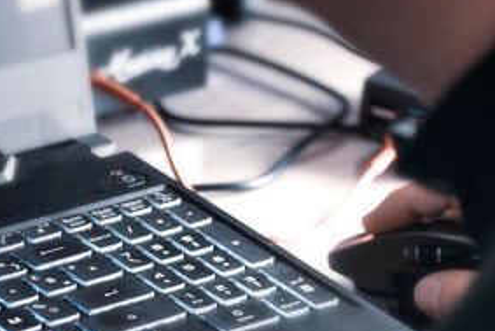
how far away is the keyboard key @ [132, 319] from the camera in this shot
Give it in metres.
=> 1.32
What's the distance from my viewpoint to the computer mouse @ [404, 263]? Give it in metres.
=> 1.41
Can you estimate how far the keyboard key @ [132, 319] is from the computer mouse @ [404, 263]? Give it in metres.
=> 0.17
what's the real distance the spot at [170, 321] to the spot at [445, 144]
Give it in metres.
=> 0.29
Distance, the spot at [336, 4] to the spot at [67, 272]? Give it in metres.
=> 0.34
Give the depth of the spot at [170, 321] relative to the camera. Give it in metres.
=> 1.32
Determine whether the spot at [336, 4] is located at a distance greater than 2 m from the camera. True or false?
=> False
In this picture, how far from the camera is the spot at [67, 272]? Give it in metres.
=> 1.36
